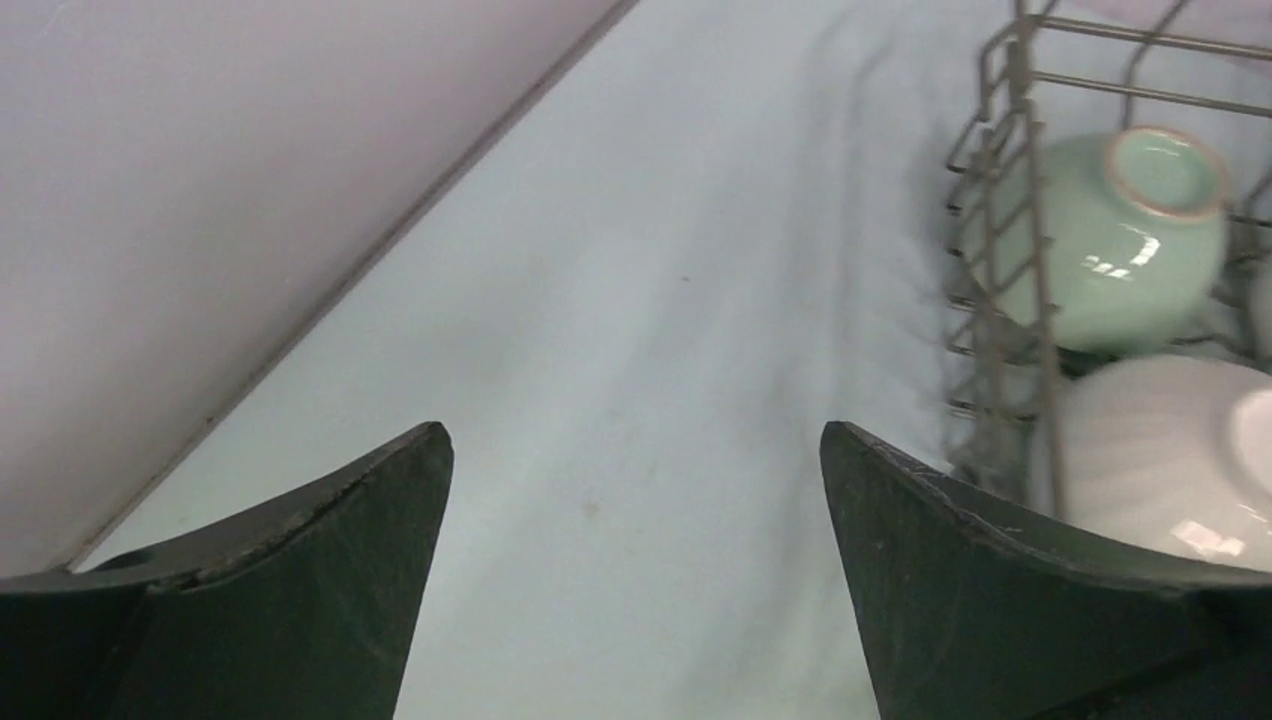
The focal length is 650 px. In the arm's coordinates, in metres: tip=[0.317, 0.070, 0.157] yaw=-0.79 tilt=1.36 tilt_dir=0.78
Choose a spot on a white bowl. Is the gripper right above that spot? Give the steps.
White bowl: at (1163, 419)
Going straight down, the gripper lands at: (630, 558)
Gap right in the image ≈ 0.202 m
Gap up in the image ≈ 0.038 m
Image right, in the arm's axes = (cos(yaw), sin(yaw)) = (cos(-0.79), sin(-0.79)) = (0.704, -0.710)
Image up, in the arm's axes = (-sin(yaw), cos(yaw)) = (0.710, 0.704)
Move = gap right * image right + gap up * image up = 0.202 * (0.704, -0.710) + 0.038 * (0.710, 0.704) = (0.169, -0.117) m
New position = tip + move = (0.317, 0.070) + (0.169, -0.117) = (0.486, -0.047) m
Length of the move = sqrt(0.169^2 + (-0.117)^2) = 0.206 m
Lined up (within 0.02 m)? 0.206 >= 0.02, so no
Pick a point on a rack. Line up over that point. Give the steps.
Rack: at (999, 405)
Going straight down, the gripper lands at: (630, 558)
Gap right in the image ≈ 0.176 m
Gap up in the image ≈ 0.069 m
Image right, in the arm's axes = (cos(yaw), sin(yaw)) = (cos(-0.79), sin(-0.79)) = (0.704, -0.710)
Image up, in the arm's axes = (-sin(yaw), cos(yaw)) = (0.710, 0.704)
Move = gap right * image right + gap up * image up = 0.176 * (0.704, -0.710) + 0.069 * (0.710, 0.704) = (0.173, -0.076) m
New position = tip + move = (0.317, 0.070) + (0.173, -0.076) = (0.490, -0.006) m
Length of the move = sqrt(0.173^2 + (-0.076)^2) = 0.189 m
Lined up before the move (within 0.02 m)? 0.189 >= 0.02, so no
